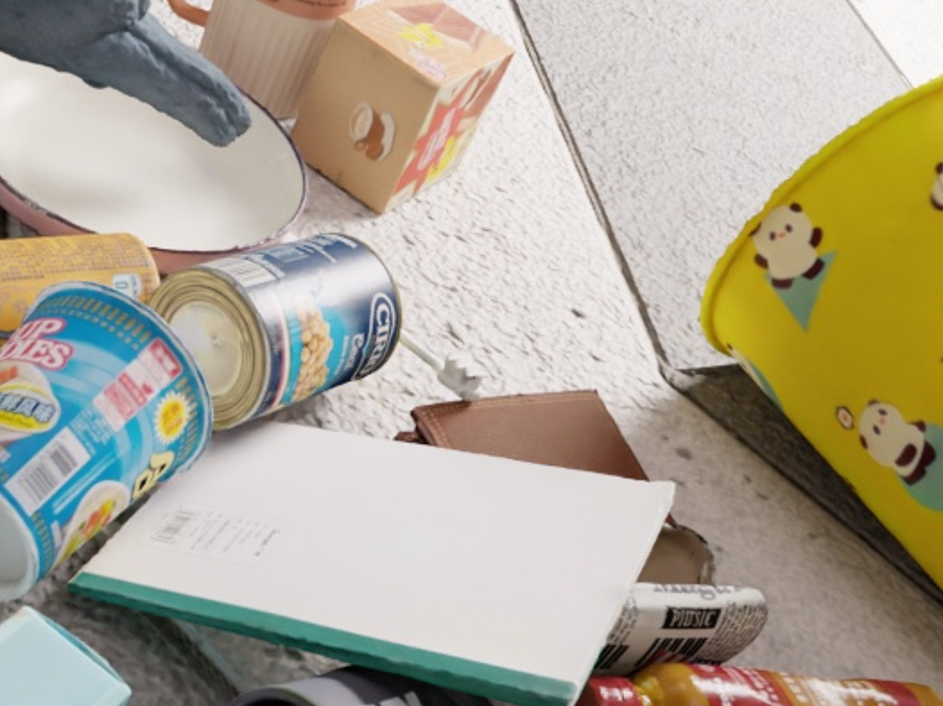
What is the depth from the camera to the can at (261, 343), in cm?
77.0
